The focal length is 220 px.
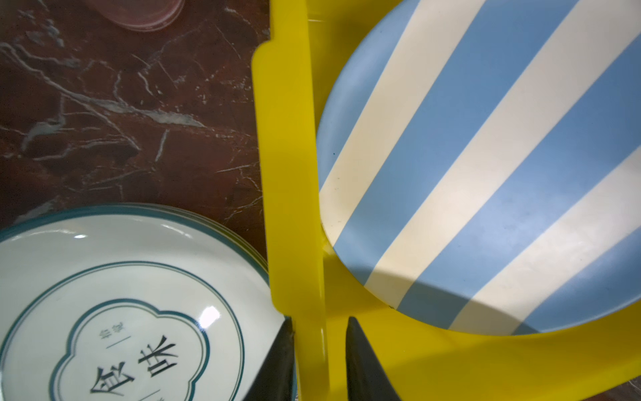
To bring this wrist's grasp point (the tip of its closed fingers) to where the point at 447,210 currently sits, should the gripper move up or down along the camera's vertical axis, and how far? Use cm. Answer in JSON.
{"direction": "up", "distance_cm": 4.6}

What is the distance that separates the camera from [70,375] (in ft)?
0.444

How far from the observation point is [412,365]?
135 mm

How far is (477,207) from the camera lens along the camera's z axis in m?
0.105

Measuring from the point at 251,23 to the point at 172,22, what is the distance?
0.168 ft

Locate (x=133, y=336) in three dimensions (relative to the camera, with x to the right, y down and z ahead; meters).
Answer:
(-0.119, 0.081, 0.142)

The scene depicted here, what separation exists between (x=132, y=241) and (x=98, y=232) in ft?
0.050

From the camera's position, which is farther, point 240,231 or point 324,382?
point 240,231

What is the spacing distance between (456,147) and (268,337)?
0.157 metres

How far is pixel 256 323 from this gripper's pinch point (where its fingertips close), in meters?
0.079

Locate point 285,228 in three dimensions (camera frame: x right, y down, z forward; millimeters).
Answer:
(-12, 9, 80)

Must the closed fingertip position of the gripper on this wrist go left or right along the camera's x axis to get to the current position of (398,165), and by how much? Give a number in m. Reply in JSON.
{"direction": "right", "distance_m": 0.038}

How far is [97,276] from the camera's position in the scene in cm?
13.3

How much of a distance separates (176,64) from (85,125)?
67 millimetres

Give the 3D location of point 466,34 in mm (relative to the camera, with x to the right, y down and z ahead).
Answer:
(58, -61, 89)

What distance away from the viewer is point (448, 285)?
0.389ft

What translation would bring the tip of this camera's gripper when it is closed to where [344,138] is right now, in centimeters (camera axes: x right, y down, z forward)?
(1.2, -7.8, 1.4)

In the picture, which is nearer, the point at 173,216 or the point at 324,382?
the point at 324,382

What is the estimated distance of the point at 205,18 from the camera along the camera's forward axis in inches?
6.06

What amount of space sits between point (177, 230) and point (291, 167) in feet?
0.299

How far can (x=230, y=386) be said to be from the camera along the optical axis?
0.517ft

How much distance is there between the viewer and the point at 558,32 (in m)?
0.085

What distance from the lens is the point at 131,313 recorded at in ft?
0.461

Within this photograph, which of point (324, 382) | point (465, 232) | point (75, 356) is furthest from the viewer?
point (75, 356)

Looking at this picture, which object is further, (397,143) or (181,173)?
(181,173)

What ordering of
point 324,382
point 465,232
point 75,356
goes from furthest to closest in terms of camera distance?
1. point 75,356
2. point 465,232
3. point 324,382

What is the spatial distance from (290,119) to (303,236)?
0.126ft
